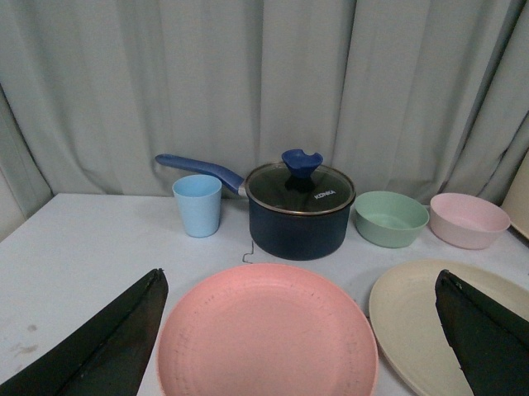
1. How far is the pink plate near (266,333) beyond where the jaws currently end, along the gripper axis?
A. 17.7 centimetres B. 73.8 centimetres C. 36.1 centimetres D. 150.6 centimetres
A.
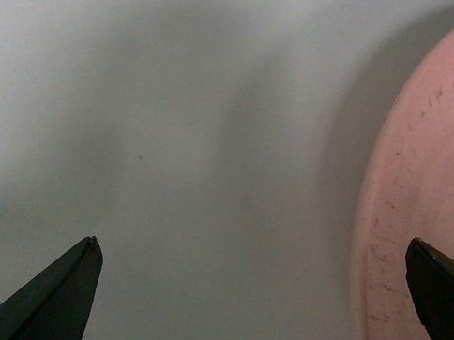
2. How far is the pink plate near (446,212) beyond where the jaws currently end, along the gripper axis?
1.8 centimetres
